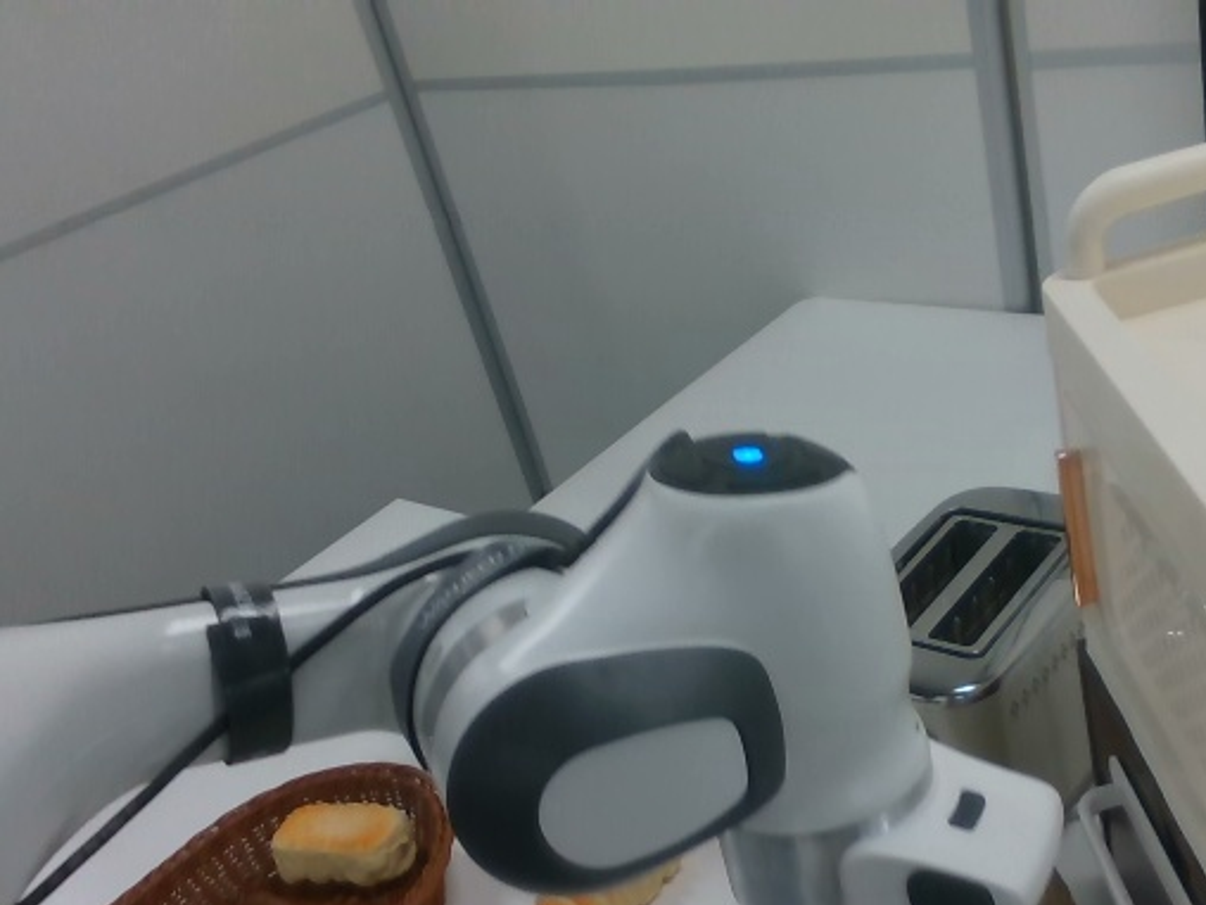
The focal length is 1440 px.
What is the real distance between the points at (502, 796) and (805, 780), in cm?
11.0
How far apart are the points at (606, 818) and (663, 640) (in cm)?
6.0
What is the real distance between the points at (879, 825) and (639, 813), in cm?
9.9
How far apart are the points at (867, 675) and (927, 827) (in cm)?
6.7
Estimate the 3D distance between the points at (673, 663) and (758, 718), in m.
0.035
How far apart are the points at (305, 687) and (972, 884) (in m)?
0.255
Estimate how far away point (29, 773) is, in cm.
44.3
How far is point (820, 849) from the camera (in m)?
0.515
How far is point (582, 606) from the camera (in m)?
0.468
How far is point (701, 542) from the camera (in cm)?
46.6
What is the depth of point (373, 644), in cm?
54.4
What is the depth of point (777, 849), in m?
0.519
